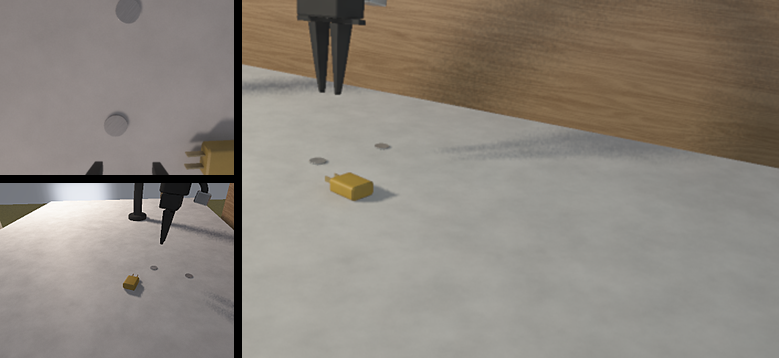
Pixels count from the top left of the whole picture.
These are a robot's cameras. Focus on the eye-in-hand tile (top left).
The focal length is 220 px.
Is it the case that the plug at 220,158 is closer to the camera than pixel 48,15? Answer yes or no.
no
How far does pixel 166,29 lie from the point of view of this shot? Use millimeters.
around 175 millimeters
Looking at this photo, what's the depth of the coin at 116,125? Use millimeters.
around 195 millimeters
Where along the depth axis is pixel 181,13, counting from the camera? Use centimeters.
around 17.2 centimeters
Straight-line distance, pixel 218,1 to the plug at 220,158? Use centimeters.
around 13.3 centimeters
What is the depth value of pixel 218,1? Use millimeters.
around 171 millimeters
